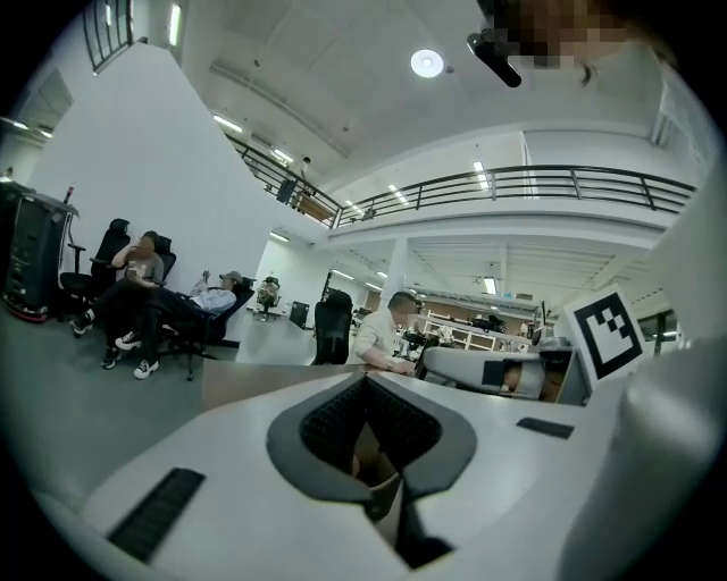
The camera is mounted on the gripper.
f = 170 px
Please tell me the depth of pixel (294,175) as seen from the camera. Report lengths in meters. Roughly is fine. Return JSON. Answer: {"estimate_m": 3.36}
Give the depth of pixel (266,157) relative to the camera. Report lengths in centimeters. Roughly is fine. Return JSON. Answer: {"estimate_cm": 282}
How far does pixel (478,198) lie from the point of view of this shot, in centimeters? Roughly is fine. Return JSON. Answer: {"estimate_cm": 226}
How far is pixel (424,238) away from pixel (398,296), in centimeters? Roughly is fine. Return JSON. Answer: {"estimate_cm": 169}
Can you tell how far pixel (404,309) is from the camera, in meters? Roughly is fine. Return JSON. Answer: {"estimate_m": 1.25}
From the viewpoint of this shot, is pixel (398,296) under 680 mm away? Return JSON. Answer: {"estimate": false}
